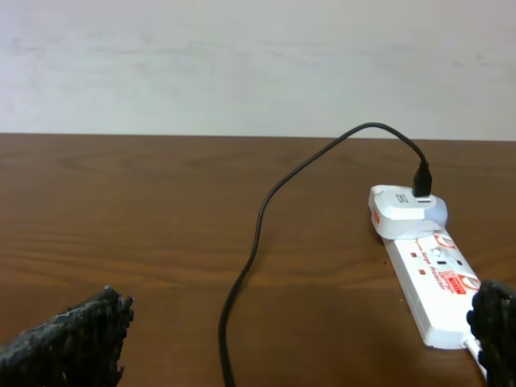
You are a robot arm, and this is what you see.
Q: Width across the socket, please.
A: About 0.065 metres
